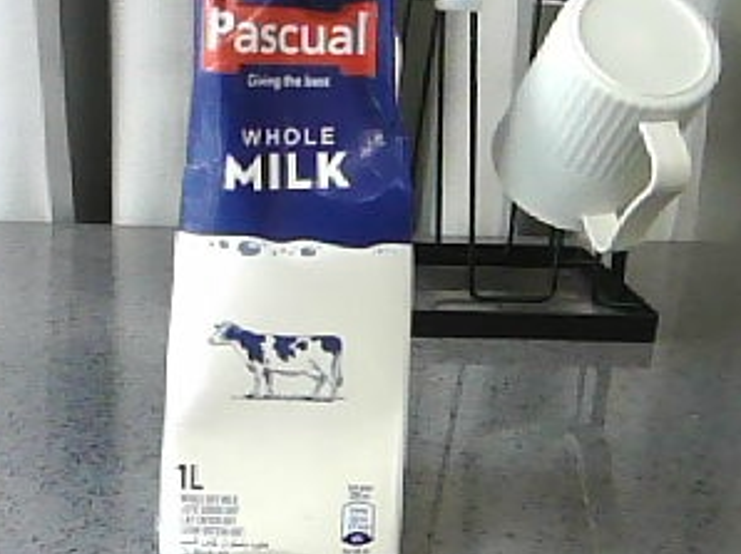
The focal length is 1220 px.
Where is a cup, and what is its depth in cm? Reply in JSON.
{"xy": [593, 152], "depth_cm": 55.8}
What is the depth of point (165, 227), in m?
0.775
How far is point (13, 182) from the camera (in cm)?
76.0
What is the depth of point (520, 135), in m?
0.588
